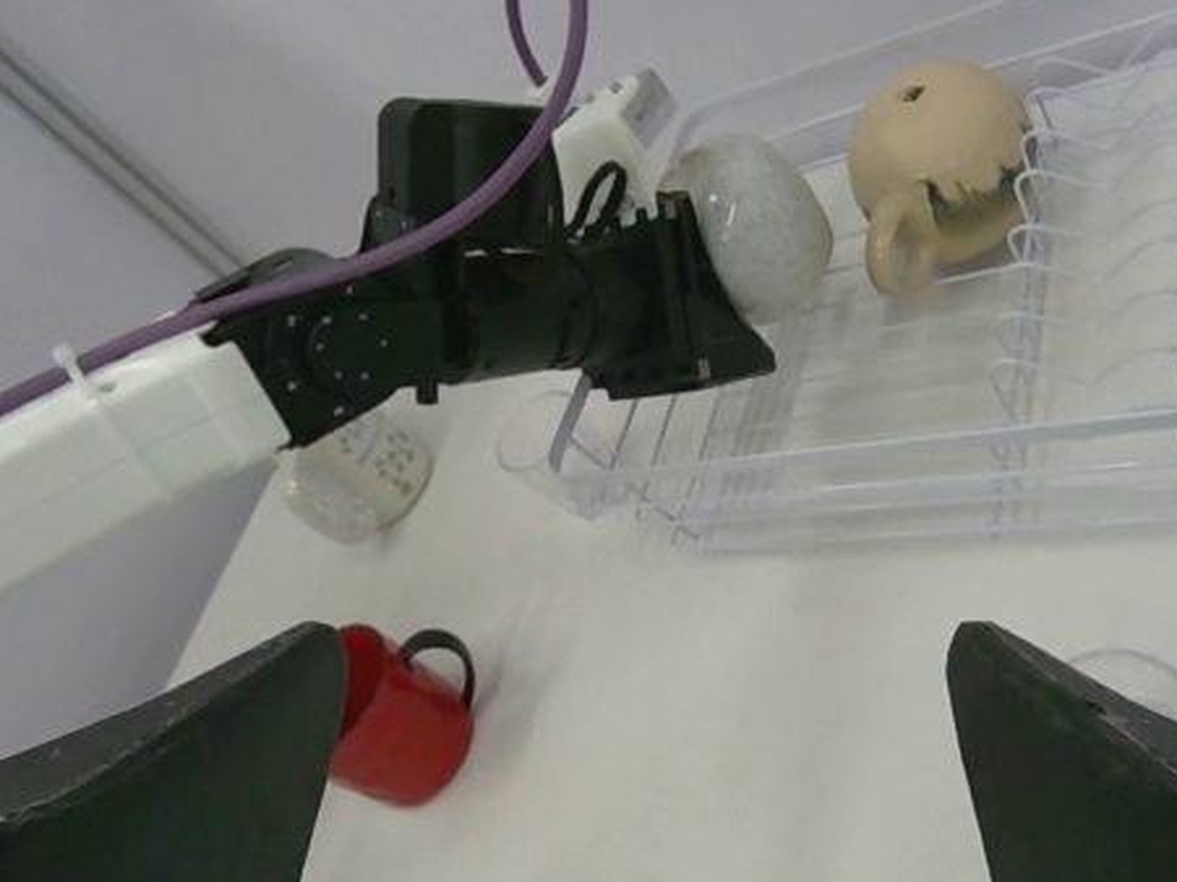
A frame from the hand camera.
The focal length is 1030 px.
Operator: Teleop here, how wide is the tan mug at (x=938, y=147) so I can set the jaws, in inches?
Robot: 3.5 inches
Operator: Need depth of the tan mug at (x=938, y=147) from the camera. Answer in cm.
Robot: 54.1 centimetres
